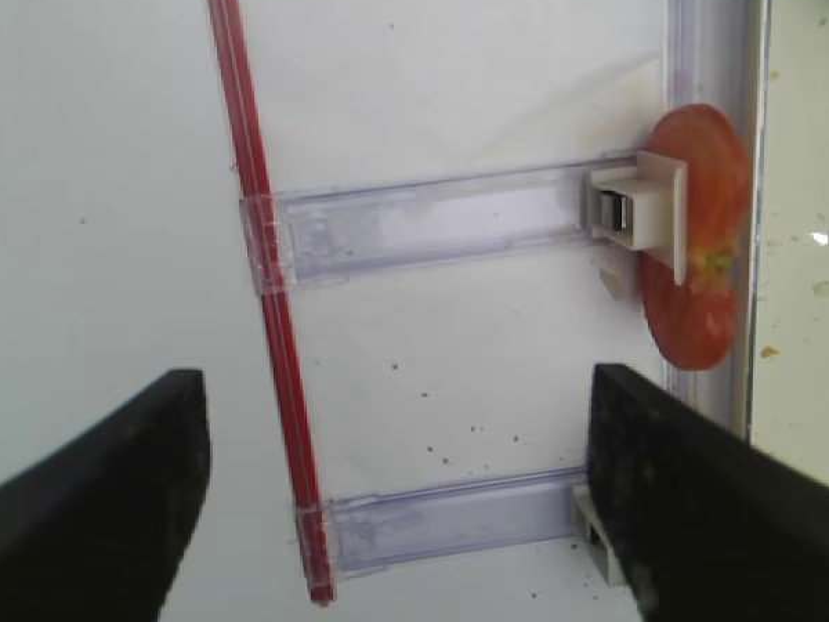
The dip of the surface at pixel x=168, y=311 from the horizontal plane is 0°.
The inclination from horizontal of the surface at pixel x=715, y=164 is 60°.
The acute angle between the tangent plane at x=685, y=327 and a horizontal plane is 83°.
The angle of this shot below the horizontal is 68°.
